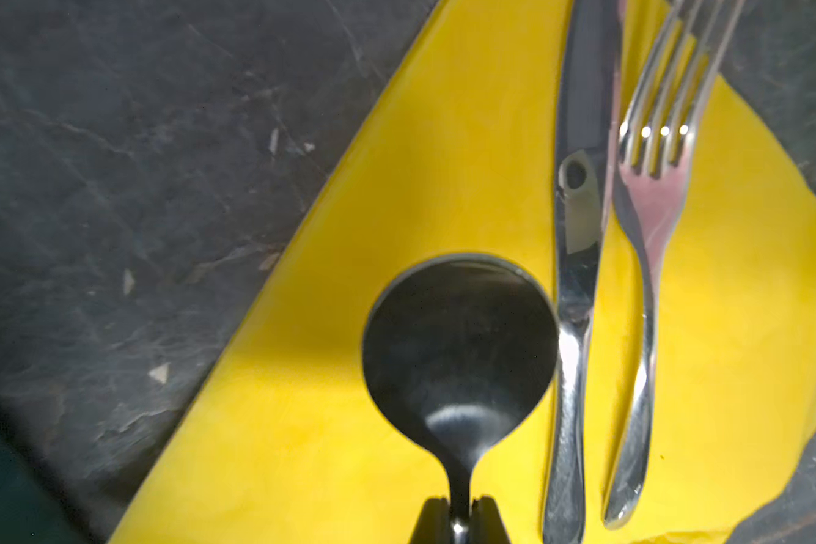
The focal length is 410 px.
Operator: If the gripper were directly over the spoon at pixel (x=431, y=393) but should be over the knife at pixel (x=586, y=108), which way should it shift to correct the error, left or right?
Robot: Right.
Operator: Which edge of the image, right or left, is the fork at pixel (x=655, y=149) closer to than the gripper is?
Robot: Right.
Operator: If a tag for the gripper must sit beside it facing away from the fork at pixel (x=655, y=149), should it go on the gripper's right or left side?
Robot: Left.
